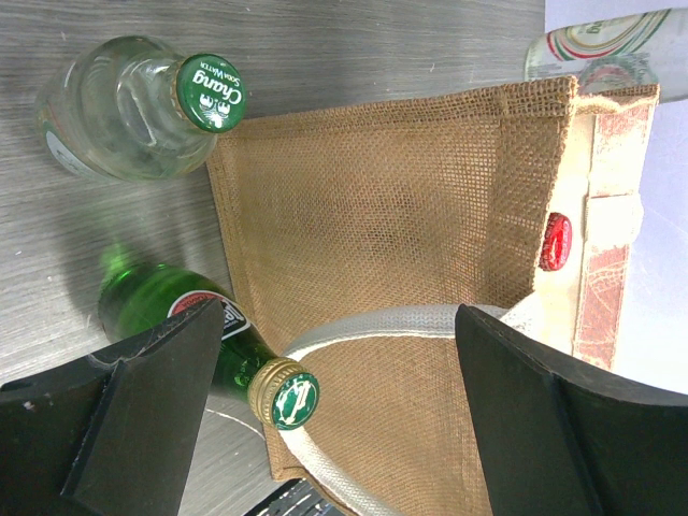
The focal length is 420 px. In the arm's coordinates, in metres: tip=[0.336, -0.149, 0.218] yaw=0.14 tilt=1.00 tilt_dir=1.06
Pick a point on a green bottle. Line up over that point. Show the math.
Green bottle: pixel (142, 295)
Spot straight below the gripper: (137, 249)
Error right in the picture ≈ -0.021 m
Error up in the picture ≈ -0.017 m
Picture right, in the arm's axes = (cos(yaw), sin(yaw)) = (cos(0.14), sin(0.14)) = (0.990, 0.140)
Picture up, in the arm's axes = (-sin(yaw), cos(yaw)) = (-0.140, 0.990)
Move = error right × picture right + error up × picture up = -0.021 × (0.990, 0.140) + (-0.017) × (-0.140, 0.990) = (-0.018, -0.020) m
Target = tip + move = (0.336, -0.149) + (-0.018, -0.020) = (0.318, -0.169) m
Distance to move = √((-0.018)² + (-0.020)²) = 0.027 m
Lined up before the move (within 0.02 m)? 0.027 ≥ 0.02, so no
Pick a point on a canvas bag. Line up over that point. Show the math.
Canvas bag: pixel (371, 206)
Spot straight below the gripper: (137, 249)
Error right in the picture ≈ 0.073 m
Error up in the picture ≈ 0.033 m
Picture right, in the arm's axes = (cos(yaw), sin(yaw)) = (cos(0.14), sin(0.14)) = (0.990, 0.140)
Picture up, in the arm's axes = (-sin(yaw), cos(yaw)) = (-0.140, 0.990)
Move = error right × picture right + error up × picture up = 0.073 × (0.990, 0.140) + 0.033 × (-0.140, 0.990) = (0.068, 0.043) m
Target = tip + move = (0.336, -0.149) + (0.068, 0.043) = (0.404, -0.106) m
Distance to move = √(0.068² + 0.043²) = 0.080 m
Lined up before the move (within 0.02 m)? 0.080 ≥ 0.02, so no
